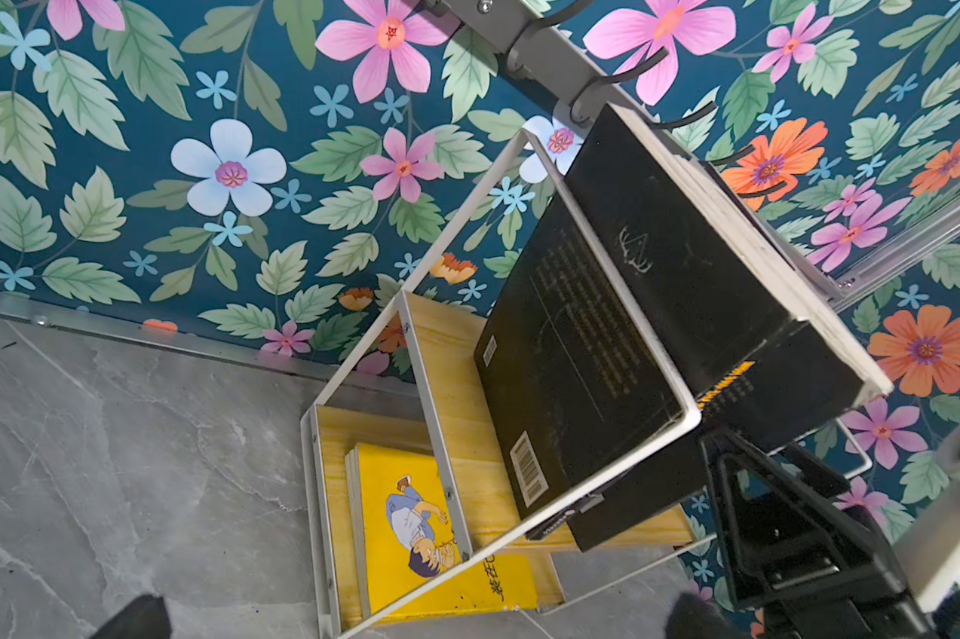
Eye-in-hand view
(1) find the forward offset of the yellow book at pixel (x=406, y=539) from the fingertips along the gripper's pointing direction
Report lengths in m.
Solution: 0.282 meters
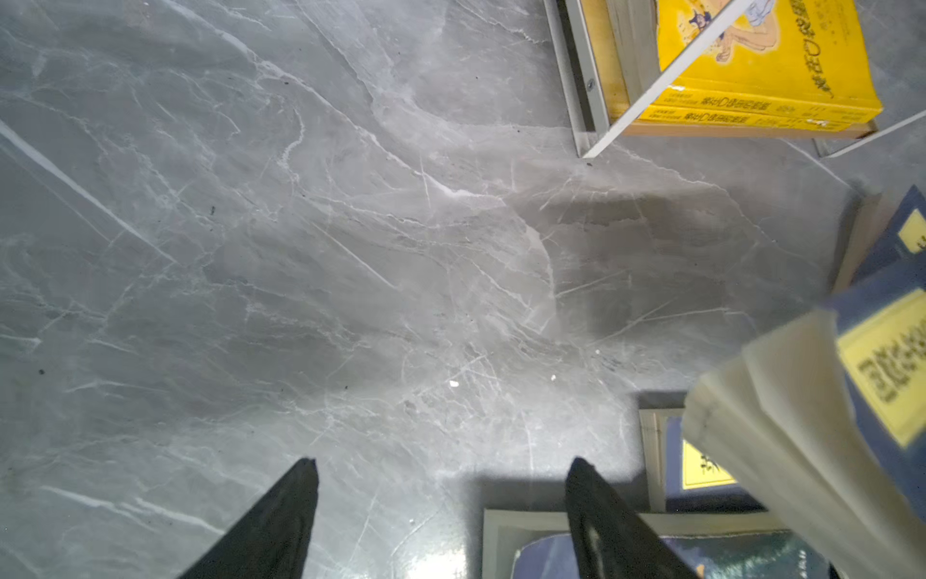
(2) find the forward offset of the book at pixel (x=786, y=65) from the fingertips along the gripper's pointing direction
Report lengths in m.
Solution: 0.214 meters
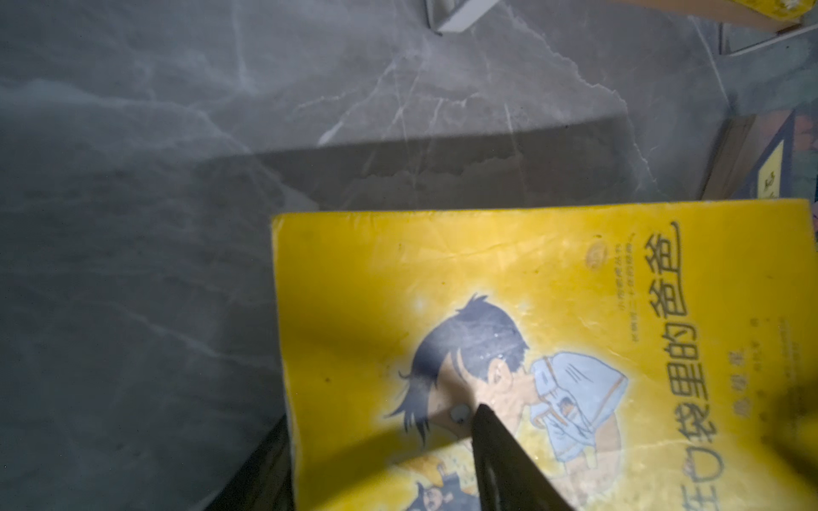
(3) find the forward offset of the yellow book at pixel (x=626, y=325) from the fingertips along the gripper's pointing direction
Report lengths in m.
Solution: 0.020 meters
